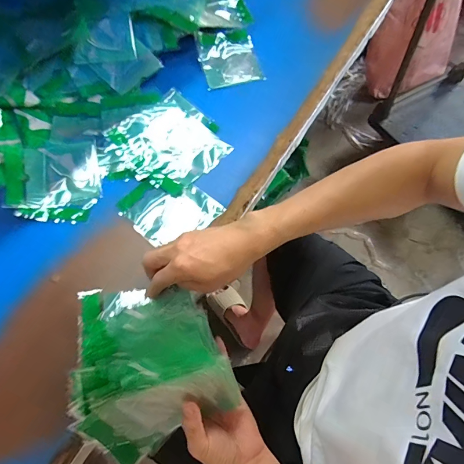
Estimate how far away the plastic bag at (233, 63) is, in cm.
62.6
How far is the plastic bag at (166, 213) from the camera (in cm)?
48.8
